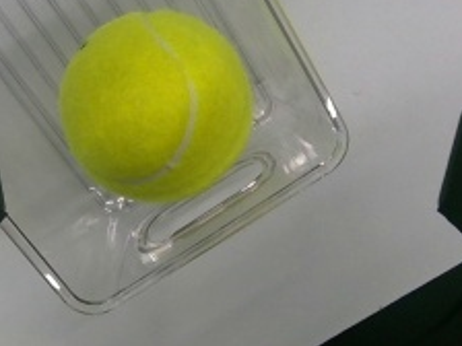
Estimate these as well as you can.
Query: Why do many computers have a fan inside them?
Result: A fan moves air through the computer to keep its parts from overheating.
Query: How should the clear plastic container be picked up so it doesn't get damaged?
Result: Gently, by its rim
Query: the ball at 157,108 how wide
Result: 60 millimeters.
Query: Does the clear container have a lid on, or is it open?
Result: Open, with no lid
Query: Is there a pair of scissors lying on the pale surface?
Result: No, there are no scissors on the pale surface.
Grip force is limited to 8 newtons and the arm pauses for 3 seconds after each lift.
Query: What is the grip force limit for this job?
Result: The grip force is limited to 8 newtons.
